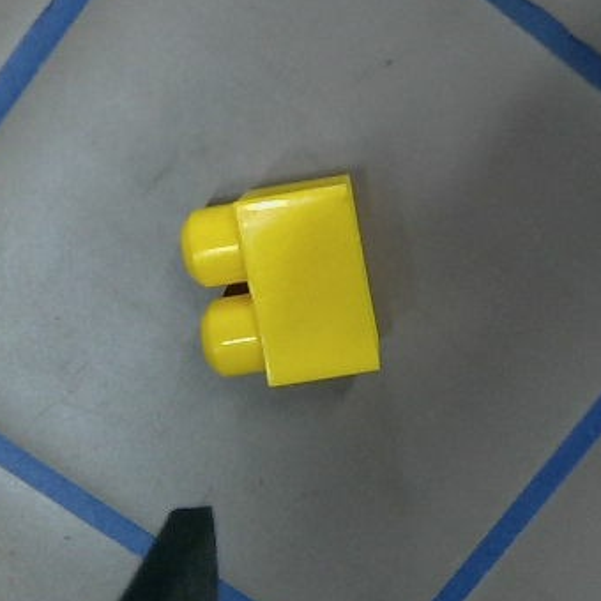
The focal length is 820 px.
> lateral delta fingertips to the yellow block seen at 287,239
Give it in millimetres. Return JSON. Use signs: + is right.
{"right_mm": -50}
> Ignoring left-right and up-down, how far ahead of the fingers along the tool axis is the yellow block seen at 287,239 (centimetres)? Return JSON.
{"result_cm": 9.9}
